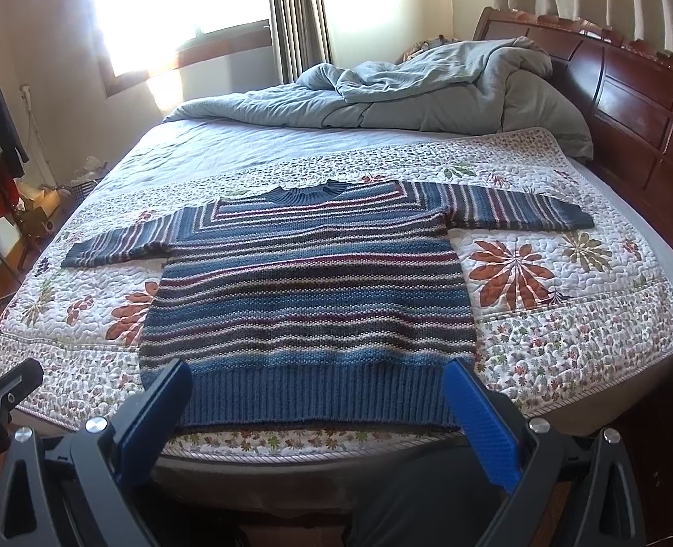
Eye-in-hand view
The distance from the camera to point (x=438, y=365) is 355 mm.
Seen from the camera, point (x=346, y=142) lies at a depth of 956 mm.
Measured from the camera, point (x=237, y=166) is 926 mm away.
The vector from point (x=356, y=58) to point (x=438, y=365) has a length of 2127 mm.
Measured from the camera, point (x=356, y=58) is 1738 mm away.
Point (x=86, y=296) has a depth from the camera of 481 mm.
The range from the camera to point (x=331, y=83) is 1137 mm.
A straight line from point (x=211, y=85) to point (x=237, y=166) would be 1461 mm long.
